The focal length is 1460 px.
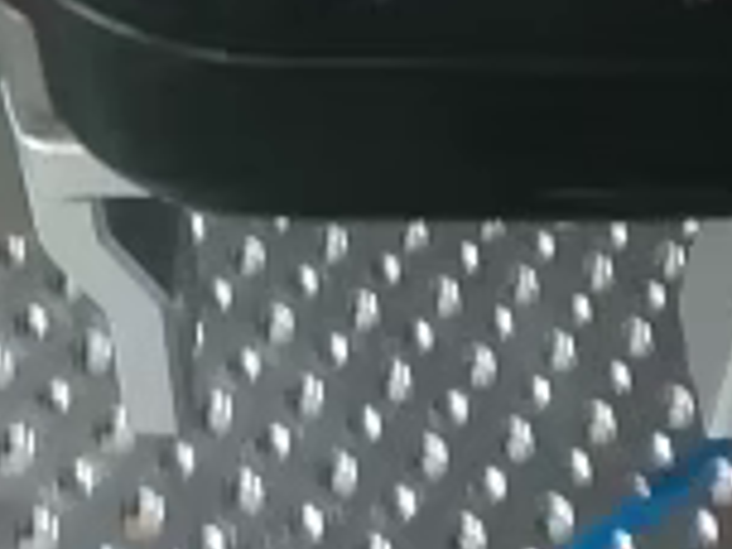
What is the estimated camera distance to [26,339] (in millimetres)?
297

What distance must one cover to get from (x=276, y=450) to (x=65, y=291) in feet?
0.187

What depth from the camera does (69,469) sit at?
0.280 metres

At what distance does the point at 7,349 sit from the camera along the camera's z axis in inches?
11.59

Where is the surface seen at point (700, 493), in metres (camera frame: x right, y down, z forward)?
(0.070, 0.046, 0.305)

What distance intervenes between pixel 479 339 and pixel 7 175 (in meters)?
0.111

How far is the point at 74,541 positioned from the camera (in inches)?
10.59

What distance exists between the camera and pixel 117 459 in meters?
0.282

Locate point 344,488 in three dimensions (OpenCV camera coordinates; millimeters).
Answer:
(-4, 43, 289)

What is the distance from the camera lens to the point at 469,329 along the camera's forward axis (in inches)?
12.67

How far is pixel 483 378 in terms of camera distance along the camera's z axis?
1.045ft

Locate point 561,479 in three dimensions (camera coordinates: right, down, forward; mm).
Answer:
(40, 42, 301)

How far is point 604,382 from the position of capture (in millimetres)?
319

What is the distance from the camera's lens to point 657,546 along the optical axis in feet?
0.966
